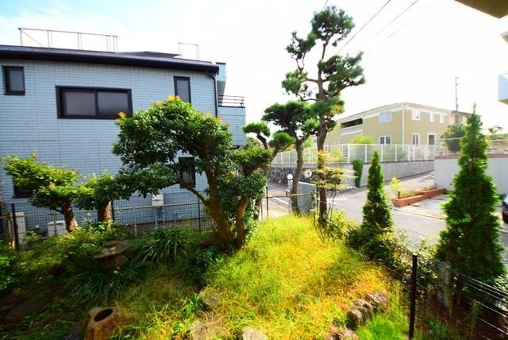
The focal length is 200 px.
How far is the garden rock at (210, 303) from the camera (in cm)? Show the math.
Opposite edges: (201, 300), (220, 300)
Physical span ≈ 29.5 cm
Apparent span = 220 - 201 = 19 px
Depth = focal length × physical span / apparent span = 200 × 29.5 / 19 = 310.5 cm
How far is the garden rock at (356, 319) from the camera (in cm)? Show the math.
Opposite edges: (354, 308), (354, 329)
Physical span ≈ 28.9 cm
Apparent span = 329 - 308 = 21 px
Depth = focal length × physical span / apparent span = 200 × 28.9 / 21 = 275.2 cm
